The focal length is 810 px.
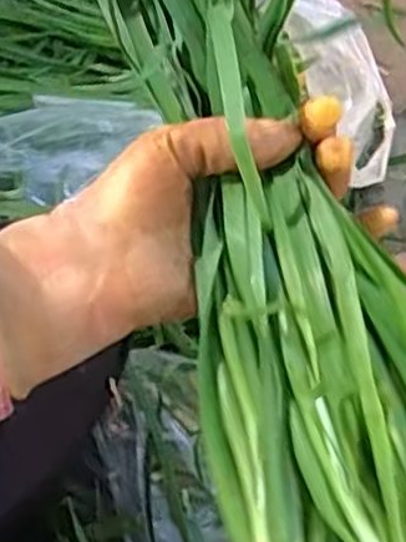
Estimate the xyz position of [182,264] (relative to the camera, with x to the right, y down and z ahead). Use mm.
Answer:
(-9, -3, 347)

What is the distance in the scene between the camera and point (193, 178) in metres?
0.346

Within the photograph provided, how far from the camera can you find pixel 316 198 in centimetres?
32.4

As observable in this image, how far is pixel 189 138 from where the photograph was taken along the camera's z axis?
338 mm

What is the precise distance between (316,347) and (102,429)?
1.014 feet

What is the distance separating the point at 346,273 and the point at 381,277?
0.020m

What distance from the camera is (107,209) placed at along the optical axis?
342 mm

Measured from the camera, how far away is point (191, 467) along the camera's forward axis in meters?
0.575

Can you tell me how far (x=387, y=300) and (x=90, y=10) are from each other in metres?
0.677

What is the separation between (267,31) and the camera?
348 mm

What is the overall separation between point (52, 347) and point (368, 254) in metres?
0.137

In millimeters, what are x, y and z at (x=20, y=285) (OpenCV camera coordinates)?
(-76, 6, 338)

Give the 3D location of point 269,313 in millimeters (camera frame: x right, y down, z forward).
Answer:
(24, 15, 298)

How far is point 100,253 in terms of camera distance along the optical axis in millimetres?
340

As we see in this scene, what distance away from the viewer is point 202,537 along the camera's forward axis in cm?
56.3

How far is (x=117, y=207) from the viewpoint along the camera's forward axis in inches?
13.40
